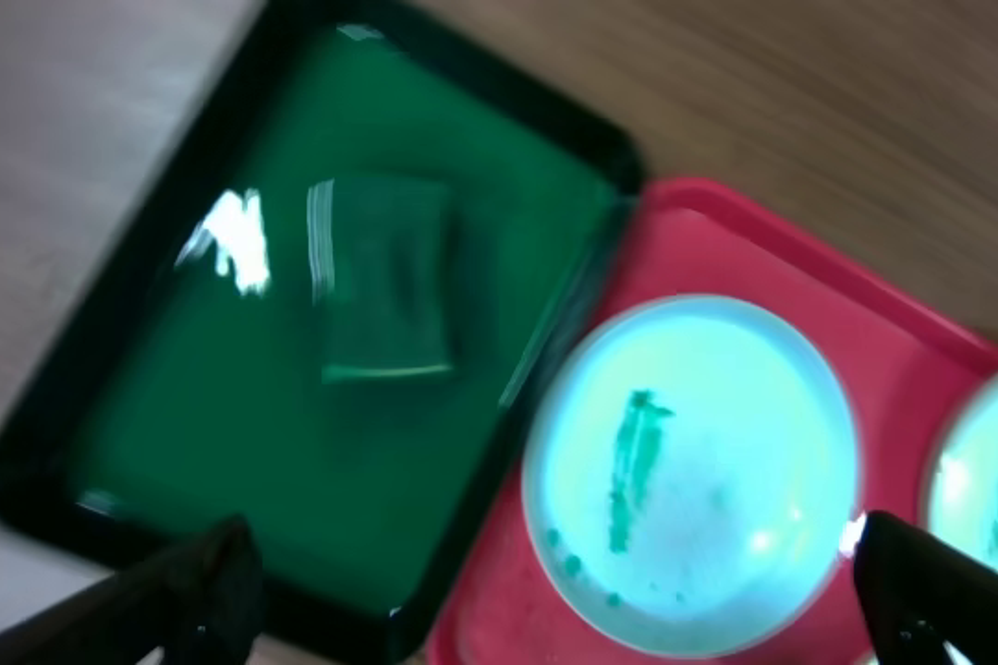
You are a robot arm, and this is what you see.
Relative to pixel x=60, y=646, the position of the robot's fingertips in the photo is higher.
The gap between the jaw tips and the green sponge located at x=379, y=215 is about 214 mm.
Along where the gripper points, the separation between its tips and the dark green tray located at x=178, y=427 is 152 mm.
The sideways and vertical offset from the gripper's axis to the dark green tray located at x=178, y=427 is 173 mm to the left and 85 mm down.
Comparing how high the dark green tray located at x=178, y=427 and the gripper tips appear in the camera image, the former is higher.
